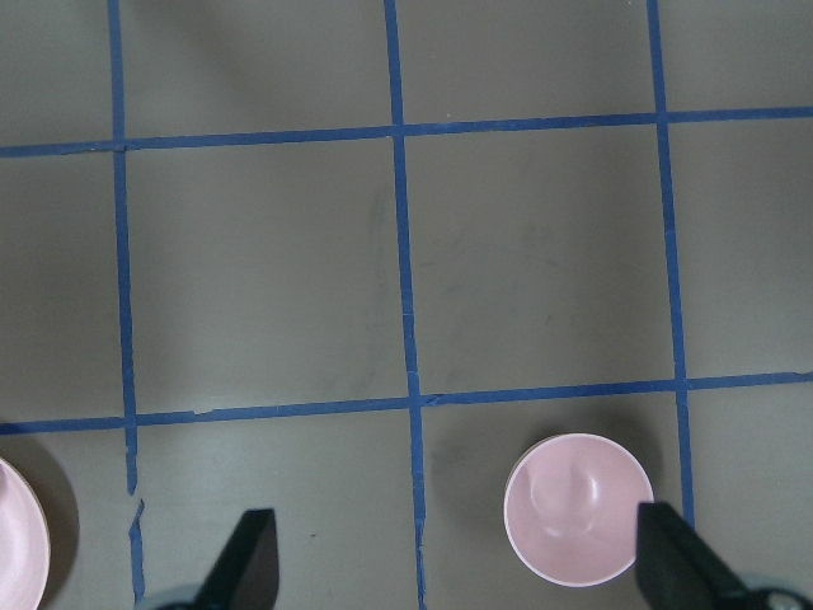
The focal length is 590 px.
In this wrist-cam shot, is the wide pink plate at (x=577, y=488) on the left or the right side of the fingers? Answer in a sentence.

The answer is right.

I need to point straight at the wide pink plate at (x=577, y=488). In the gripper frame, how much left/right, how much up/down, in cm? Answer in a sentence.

Move 13.0 cm to the right and 13.4 cm down.

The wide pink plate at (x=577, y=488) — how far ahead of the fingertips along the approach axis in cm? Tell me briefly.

Close to 33.6 cm.

